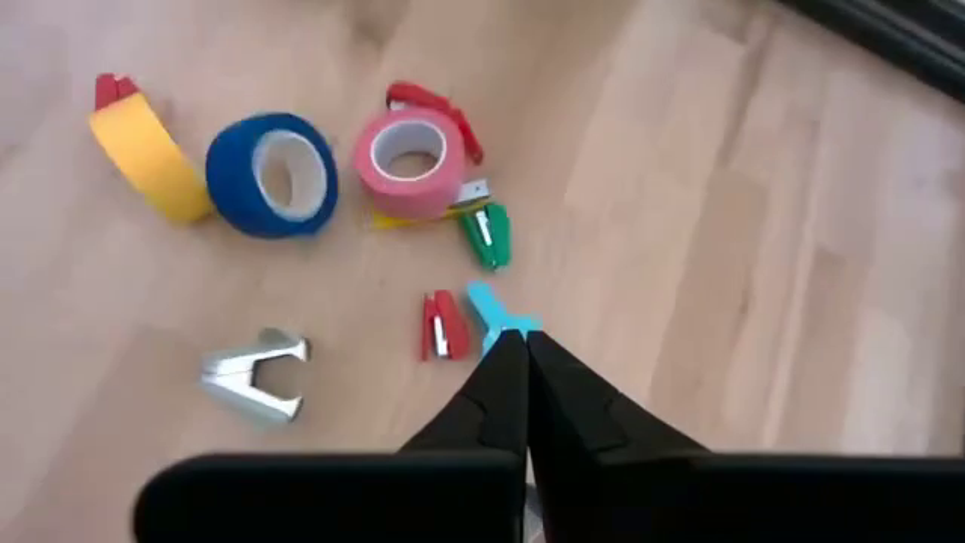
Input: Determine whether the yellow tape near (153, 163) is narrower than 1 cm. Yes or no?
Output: no
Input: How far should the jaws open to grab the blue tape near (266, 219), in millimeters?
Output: 62
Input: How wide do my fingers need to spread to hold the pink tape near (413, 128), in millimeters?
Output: 60
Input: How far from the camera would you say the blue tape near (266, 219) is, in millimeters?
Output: 236
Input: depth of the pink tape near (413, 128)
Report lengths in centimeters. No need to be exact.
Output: 28
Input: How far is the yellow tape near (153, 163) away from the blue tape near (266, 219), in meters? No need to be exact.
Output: 0.05
